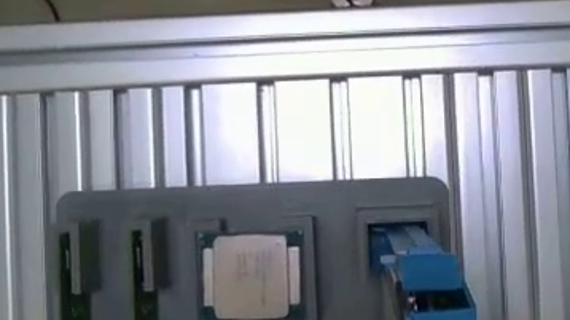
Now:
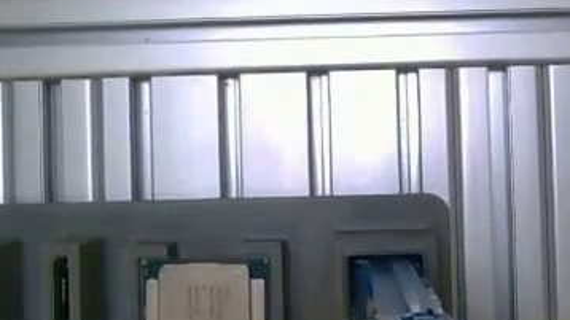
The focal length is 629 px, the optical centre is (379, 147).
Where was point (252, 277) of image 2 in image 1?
[289, 246]
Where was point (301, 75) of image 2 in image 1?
[325, 81]
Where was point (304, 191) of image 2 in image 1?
[329, 176]
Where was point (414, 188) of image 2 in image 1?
[419, 172]
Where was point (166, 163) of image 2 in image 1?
[214, 155]
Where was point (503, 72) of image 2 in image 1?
[491, 76]
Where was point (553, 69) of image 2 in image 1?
[531, 73]
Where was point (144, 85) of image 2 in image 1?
[194, 91]
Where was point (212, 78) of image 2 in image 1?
[252, 85]
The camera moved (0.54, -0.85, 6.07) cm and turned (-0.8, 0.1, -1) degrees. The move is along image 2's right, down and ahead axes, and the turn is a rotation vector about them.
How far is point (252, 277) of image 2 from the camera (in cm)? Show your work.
In image 1: (289, 246)
Lens distortion: small
Without the rotation = (289, 246) rotated by (0.8, -0.1, 1) degrees = (286, 235)
Disparity in y = 235 - 277 = -42 px
Pixels from centre = 235 - 147 = 88 px
Depth = (focal length * move down - pixels from centre * move ahead) / disparity = (629 * (-0.85) - 88 * 6.07) / (-42) = (-534.65 - 534.16) / (-42) = -1068.81 / (-42) = 25.4 cm
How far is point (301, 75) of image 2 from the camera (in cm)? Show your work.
In image 1: (325, 81)
Lens distortion: small
Without the rotation = (325, 81) rotated by (0.8, -0.1, 1) degrees = (325, 71)
Disparity in x = 325 - 301 = 24 px
Pixels from centre = 325 - 379 = -54 px
Depth = (focal length * move right - pixels from centre * move ahead) / disparity = (629 * 0.54 - (-54) * 6.07) / 24 = (339.66 - (-327.78)) / 24 = 667.44 / 24 = 27.8 cm
